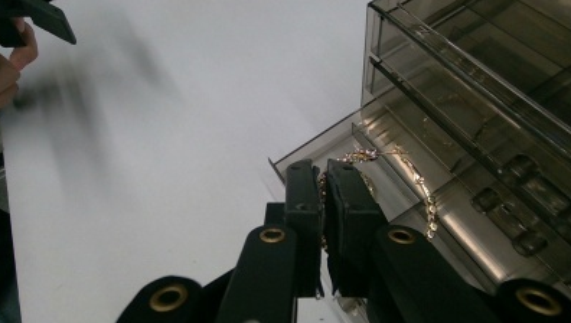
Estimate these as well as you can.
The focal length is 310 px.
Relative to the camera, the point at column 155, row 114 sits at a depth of 12 in.
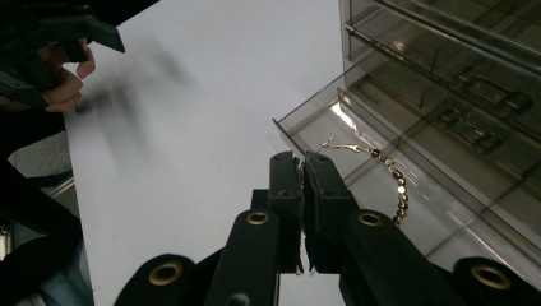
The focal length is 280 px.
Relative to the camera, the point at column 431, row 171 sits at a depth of 8 in.
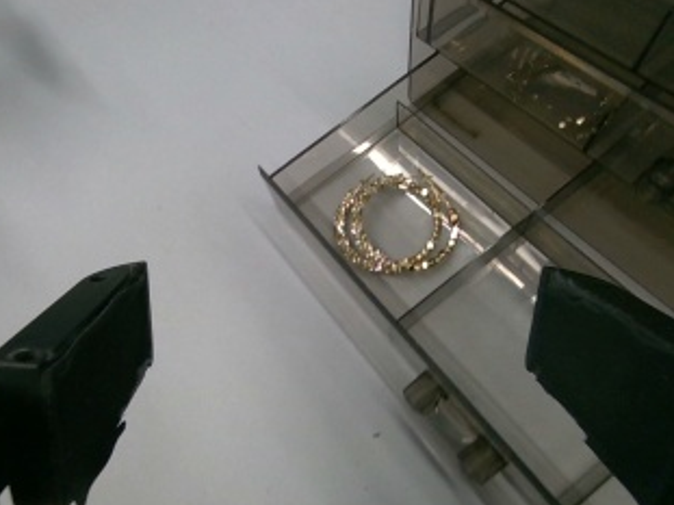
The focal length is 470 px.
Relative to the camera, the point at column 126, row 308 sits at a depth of 3 in.
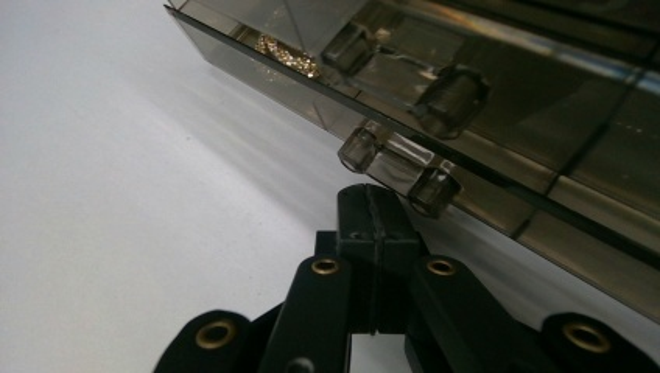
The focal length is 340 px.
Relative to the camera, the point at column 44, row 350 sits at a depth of 5 in.
